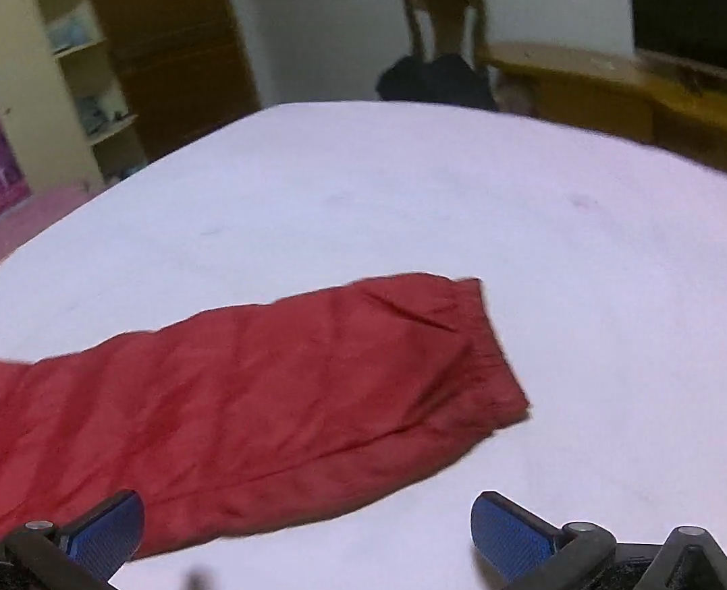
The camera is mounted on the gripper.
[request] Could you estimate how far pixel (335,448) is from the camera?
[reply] Approximately 176 millimetres
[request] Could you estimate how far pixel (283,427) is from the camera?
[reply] Approximately 189 millimetres
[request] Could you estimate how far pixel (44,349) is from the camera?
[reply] Approximately 297 millimetres
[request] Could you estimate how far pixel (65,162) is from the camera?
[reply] Approximately 1870 millimetres
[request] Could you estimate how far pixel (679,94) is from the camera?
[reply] Approximately 1022 millimetres
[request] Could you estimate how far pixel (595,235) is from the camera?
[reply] Approximately 302 millimetres
